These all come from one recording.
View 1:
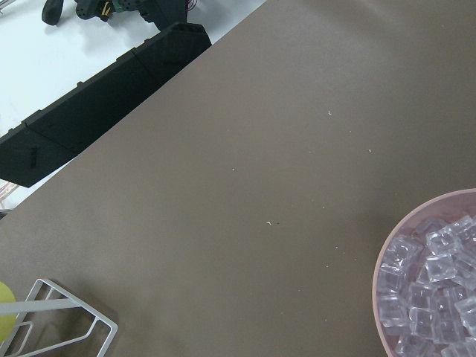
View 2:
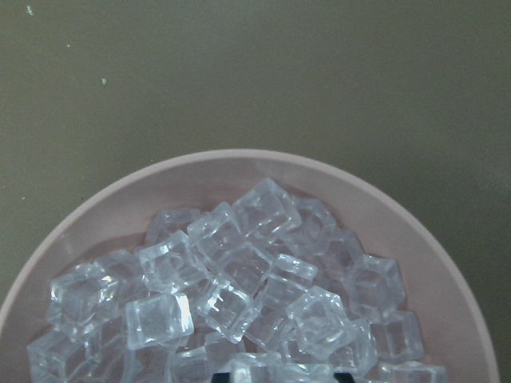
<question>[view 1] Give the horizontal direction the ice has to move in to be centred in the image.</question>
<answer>left</answer>
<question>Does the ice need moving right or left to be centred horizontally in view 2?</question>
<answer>right</answer>
